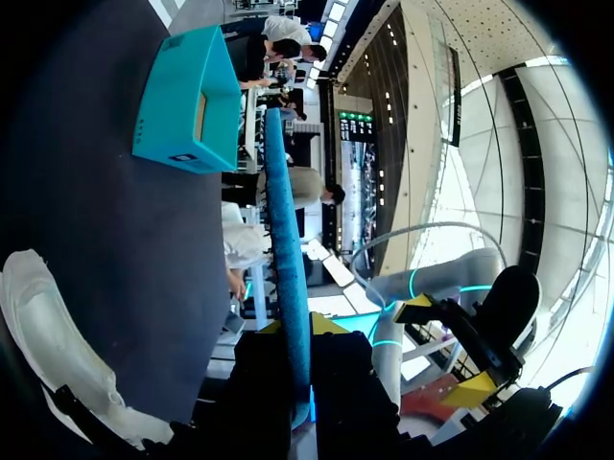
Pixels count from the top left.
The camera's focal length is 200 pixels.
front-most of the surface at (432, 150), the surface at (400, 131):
The surface at (432, 150)
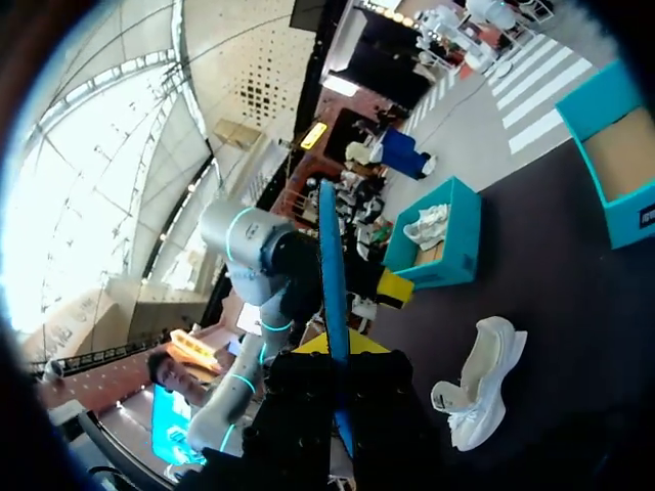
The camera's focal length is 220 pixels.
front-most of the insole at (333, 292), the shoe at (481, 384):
The insole
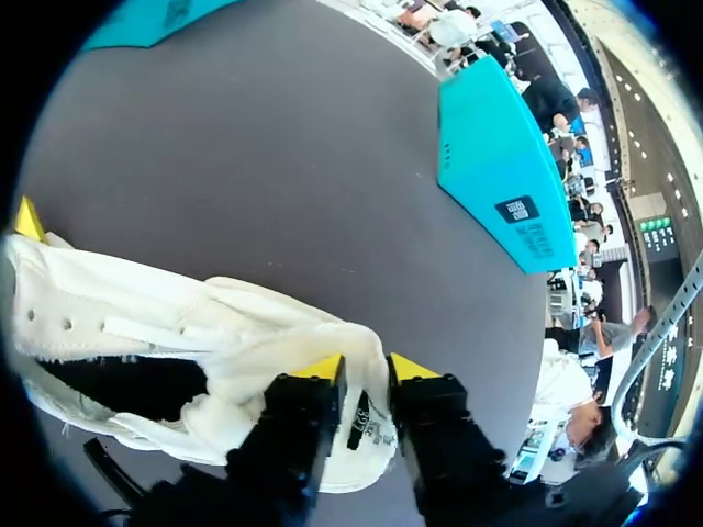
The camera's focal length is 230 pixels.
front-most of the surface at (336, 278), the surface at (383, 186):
The surface at (336, 278)
